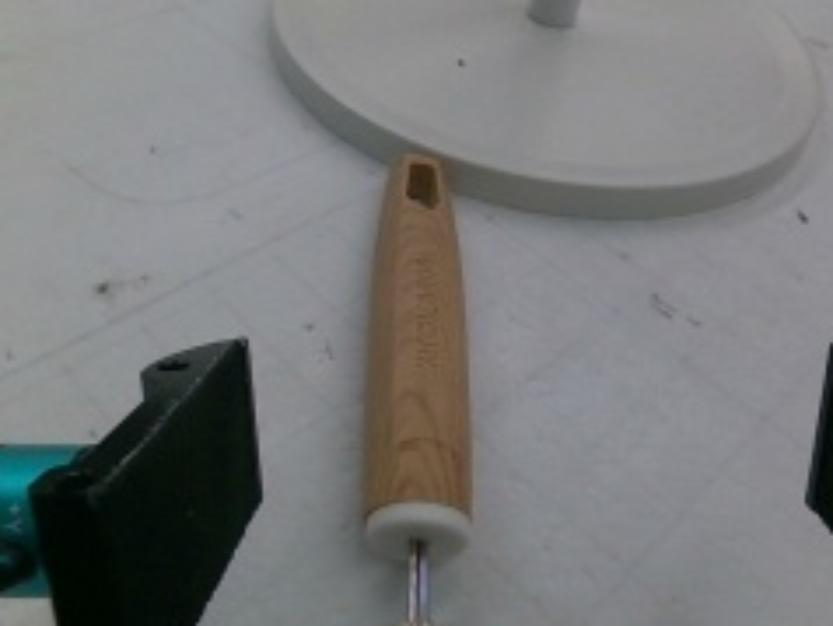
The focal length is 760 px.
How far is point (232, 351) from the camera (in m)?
0.096
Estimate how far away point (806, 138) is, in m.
0.264
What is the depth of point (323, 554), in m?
0.148
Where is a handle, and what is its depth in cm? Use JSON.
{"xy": [418, 428], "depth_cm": 14.7}
